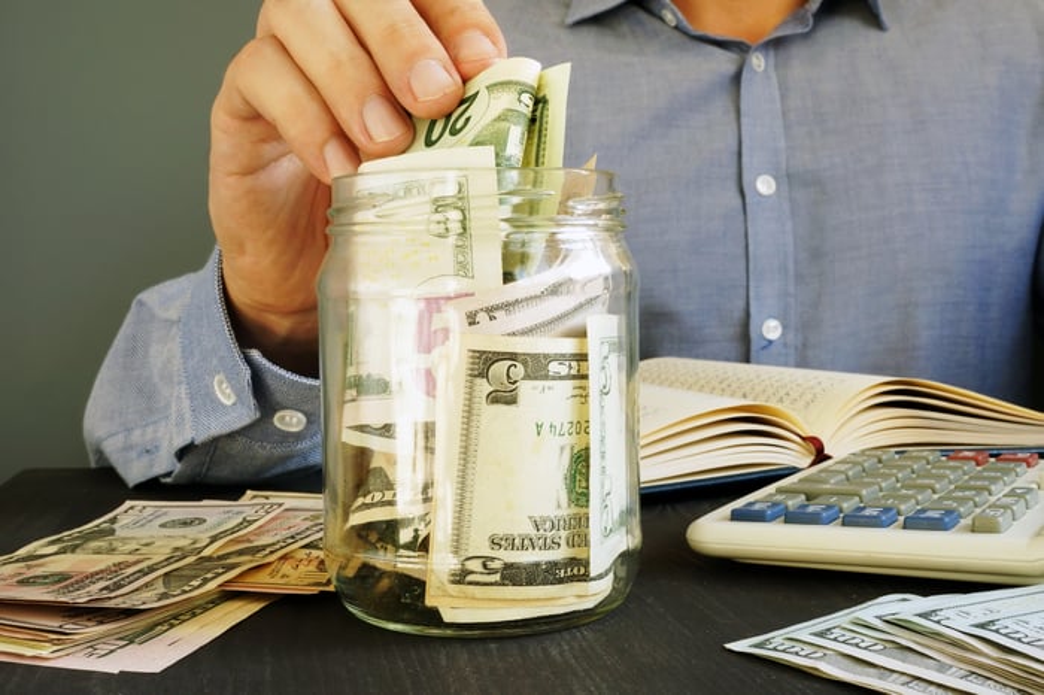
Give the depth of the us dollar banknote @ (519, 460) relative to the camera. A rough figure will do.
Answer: ~44 centimetres
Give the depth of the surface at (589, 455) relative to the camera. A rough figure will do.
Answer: ~44 centimetres
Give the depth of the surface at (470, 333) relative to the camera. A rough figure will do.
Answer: ~44 centimetres
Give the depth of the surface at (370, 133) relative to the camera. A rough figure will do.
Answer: ~49 centimetres
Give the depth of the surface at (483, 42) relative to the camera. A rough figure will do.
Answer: ~50 centimetres
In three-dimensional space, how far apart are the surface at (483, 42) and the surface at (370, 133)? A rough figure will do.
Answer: ~4 centimetres
